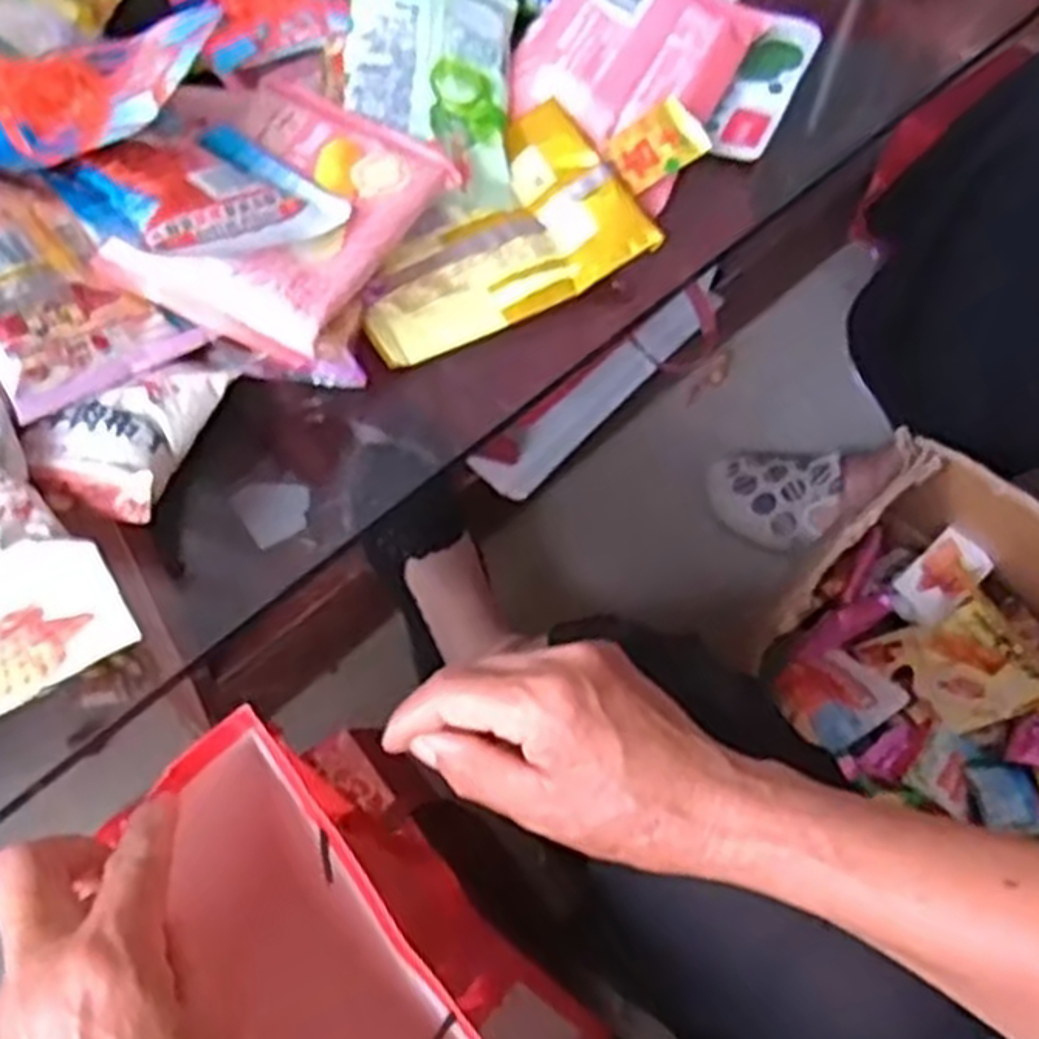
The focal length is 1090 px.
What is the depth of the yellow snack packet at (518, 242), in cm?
52.1
